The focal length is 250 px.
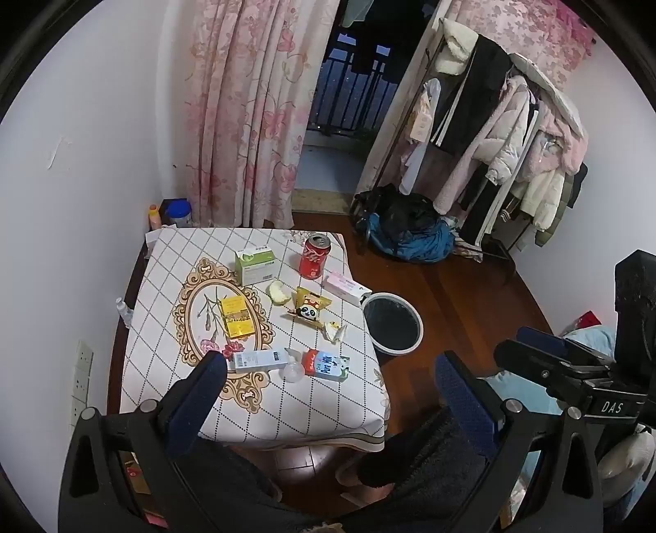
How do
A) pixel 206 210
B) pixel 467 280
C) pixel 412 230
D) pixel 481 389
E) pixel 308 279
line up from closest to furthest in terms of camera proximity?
pixel 481 389, pixel 308 279, pixel 206 210, pixel 412 230, pixel 467 280

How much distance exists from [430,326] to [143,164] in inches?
64.92

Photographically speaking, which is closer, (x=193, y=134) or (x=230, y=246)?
(x=230, y=246)

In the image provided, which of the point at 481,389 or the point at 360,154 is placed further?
the point at 360,154

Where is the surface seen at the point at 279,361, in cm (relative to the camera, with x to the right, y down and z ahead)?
(-9.7, 16.2, 45.9)

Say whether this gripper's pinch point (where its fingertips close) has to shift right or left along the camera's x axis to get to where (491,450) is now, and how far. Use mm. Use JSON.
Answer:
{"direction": "right", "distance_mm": 55}

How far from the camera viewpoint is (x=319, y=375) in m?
0.479

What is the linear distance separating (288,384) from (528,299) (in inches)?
82.88

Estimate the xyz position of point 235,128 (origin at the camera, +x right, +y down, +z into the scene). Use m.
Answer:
(-0.396, -0.627, 0.867)

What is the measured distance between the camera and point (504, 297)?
1.582 m

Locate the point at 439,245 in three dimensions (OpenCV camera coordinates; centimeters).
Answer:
(65.7, -19.1, 140.1)

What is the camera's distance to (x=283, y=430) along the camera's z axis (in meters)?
0.401

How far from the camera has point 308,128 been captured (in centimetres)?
244.2

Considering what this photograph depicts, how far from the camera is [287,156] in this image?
1119 millimetres

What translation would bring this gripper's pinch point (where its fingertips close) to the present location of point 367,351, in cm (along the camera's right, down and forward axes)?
(8.8, 13.5, 42.9)

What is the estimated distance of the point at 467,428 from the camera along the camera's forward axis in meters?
0.075

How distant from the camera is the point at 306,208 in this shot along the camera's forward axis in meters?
1.629

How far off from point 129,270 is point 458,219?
185.7cm

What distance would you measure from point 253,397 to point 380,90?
299.1cm

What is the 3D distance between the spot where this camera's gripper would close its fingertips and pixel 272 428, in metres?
0.378

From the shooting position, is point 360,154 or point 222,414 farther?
point 360,154

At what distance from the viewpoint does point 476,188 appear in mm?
1458

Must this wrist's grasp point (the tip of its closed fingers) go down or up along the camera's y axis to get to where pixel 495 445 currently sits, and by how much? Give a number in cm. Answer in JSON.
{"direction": "down", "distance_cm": 2.1}

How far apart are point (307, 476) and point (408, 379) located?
0.593 meters

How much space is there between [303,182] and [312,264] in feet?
4.800

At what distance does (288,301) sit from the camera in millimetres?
593

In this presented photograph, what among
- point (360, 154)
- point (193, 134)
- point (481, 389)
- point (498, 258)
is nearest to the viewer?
point (481, 389)
